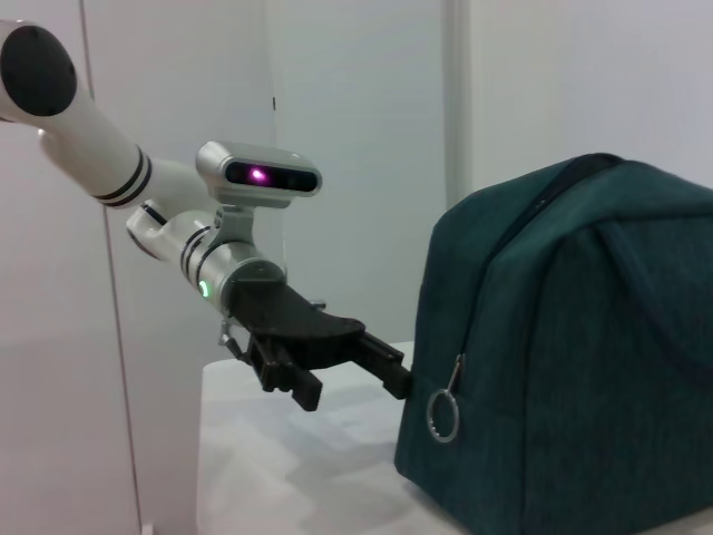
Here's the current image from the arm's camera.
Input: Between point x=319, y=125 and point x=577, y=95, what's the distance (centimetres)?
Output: 64.2
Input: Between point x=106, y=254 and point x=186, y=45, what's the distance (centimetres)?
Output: 47.7
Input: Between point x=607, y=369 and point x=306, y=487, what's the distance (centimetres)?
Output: 22.2
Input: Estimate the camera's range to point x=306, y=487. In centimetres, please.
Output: 46.6
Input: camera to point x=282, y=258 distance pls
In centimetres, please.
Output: 150.4
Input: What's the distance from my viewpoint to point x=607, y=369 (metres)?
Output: 0.356
